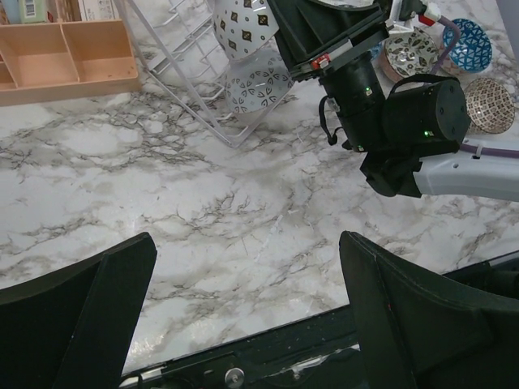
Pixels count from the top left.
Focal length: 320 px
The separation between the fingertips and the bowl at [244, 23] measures 26.0 centimetres.
